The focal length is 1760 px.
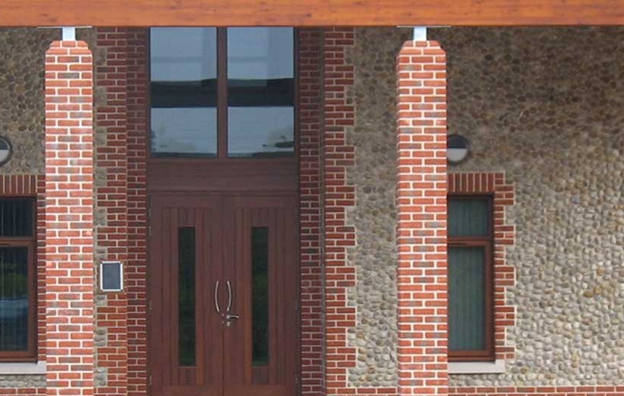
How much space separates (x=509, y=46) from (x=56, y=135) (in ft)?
19.6

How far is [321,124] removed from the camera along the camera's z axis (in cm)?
1941

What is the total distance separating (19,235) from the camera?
1936 centimetres

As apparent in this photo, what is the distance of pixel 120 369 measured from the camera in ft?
62.9

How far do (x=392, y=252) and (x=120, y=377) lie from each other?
10.7 ft

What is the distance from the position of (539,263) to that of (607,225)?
87 cm

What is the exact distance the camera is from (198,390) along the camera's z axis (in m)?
19.5

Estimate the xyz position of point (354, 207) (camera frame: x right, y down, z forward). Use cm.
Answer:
(46, 10, 1932)

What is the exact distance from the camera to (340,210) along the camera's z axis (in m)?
19.3

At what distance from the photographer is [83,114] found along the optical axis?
51.7 feet

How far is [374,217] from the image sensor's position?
19348 mm

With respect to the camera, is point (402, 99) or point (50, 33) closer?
point (402, 99)

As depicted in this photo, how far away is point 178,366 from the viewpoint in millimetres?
19488

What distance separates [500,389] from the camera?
19.6 metres

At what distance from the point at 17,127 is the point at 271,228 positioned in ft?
9.89

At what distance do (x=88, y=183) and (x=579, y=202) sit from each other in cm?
633

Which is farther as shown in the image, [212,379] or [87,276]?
[212,379]

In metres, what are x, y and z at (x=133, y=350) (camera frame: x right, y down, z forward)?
(-1.95, 1.66, 19.29)

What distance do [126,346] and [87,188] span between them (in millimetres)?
3888

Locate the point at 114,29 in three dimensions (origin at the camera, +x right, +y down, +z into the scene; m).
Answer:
(-2.10, -1.79, 18.58)
